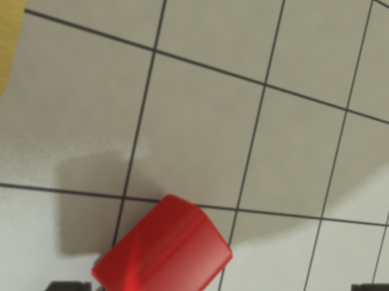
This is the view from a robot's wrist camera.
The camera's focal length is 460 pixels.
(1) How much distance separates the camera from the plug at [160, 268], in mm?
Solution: Roughly 151 millimeters from the viewpoint.
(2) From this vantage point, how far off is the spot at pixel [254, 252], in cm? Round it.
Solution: The depth is 21 centimeters.
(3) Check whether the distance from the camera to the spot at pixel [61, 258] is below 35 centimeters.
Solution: yes
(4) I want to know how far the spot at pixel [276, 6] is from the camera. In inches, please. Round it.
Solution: Close to 8 inches.
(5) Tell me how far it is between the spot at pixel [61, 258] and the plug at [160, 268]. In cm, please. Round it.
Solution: It comes to 4 centimeters.
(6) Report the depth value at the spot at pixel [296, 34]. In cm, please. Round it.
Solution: About 20 centimeters from the camera.
